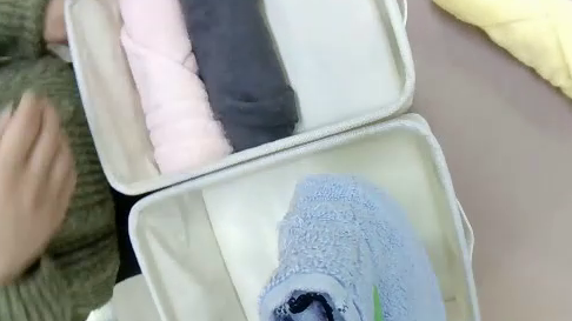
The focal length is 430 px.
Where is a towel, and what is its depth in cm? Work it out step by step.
Pixel: (253, 100)
Edges: (197, 58), (273, 42)
Apparent span = sqrt((273 - 197)^2 + (58 - 42)^2) = 78 px
Physical span ≈ 7.5 cm
Distance from the camera = focal length * physical span / apparent span = 430 * 7.5 / 78 = 41.3 cm
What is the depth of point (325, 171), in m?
0.46
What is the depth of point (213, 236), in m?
0.48
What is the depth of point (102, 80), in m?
0.38
